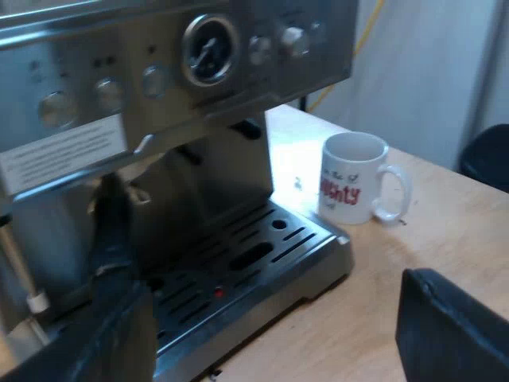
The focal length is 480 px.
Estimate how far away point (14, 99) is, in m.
0.242
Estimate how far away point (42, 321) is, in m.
0.418
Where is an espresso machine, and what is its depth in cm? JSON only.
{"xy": [144, 95], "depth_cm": 29.2}
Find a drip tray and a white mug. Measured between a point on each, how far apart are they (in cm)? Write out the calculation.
Drip tray: pixel (267, 260), depth ~ 48.0 cm
White mug: pixel (343, 174), depth ~ 57.9 cm
Gap in the image plane ~ 13.0 cm
Depth gap = 57.9 - 48.0 = 9.9 cm
Straight-line distance = sqrt(gap in the image plane**2 + depth gap**2) = sqrt(13.0**2 + 9.9**2) = 16.3 cm
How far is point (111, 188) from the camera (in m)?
0.333
